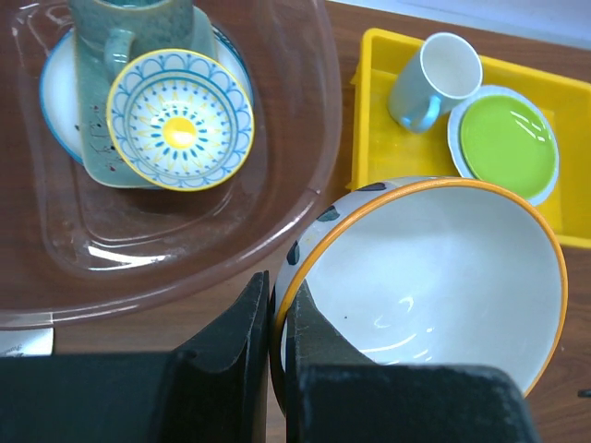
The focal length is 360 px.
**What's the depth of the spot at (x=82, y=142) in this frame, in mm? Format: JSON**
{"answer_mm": 321}

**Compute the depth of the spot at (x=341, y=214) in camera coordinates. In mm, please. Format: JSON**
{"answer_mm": 118}

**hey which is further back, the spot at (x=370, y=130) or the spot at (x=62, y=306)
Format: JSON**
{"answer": "spot at (x=370, y=130)"}

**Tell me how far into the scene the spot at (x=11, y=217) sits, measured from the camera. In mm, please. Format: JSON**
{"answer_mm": 368}

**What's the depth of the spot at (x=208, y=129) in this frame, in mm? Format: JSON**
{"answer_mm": 356}

